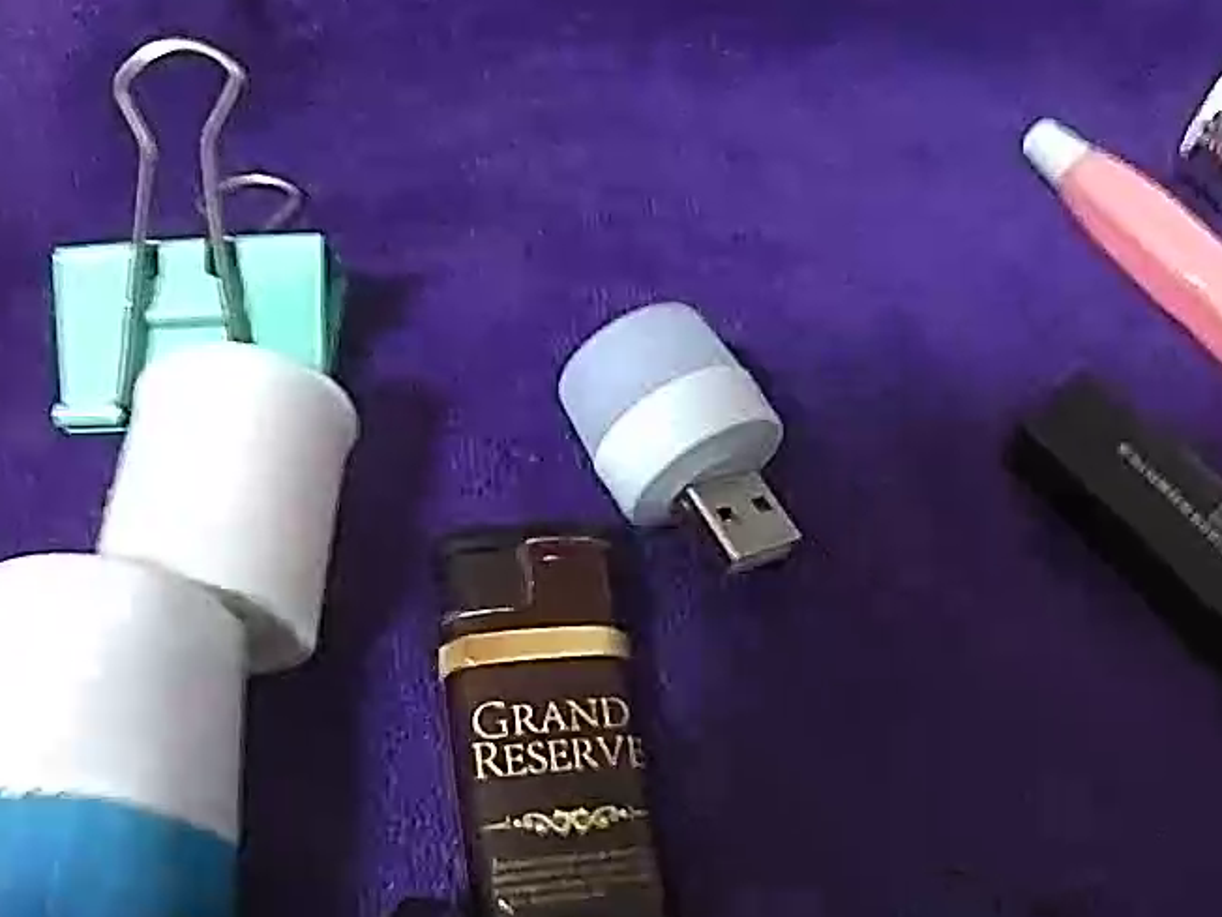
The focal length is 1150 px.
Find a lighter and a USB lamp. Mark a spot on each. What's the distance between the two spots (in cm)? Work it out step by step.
Lighter: at (576, 848), depth ≈ 12.2 cm
USB lamp: at (668, 426), depth ≈ 13.5 cm
Difference in the image plane ≈ 4.9 cm
Depth difference = 13.5 - 12.2 = 1.3 cm
Total distance = sqrt(difference in the image plane^2 + depth difference^2) = sqrt(4.9^2 + 1.3^2) = 5.1 cm
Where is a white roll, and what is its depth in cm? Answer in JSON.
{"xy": [225, 503], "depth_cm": 11.5}
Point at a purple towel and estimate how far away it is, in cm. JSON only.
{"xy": [724, 175], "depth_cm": 18.4}
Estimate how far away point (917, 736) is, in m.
0.145
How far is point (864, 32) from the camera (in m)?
0.192
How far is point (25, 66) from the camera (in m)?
0.145
